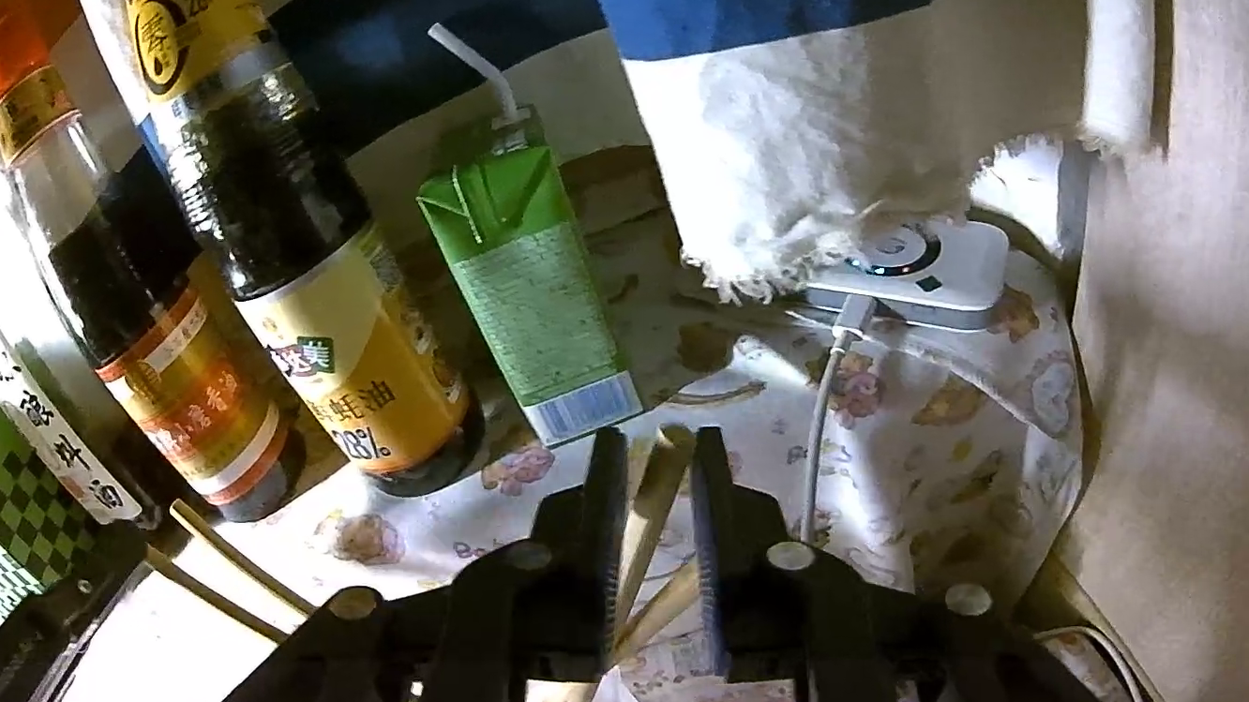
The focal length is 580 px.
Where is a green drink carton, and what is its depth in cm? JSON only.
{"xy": [528, 284], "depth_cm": 17.4}
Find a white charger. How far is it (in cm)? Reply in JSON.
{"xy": [922, 275], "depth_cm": 20.8}
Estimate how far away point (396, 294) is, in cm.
18.2
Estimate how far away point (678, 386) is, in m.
0.218
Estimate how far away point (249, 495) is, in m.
0.203
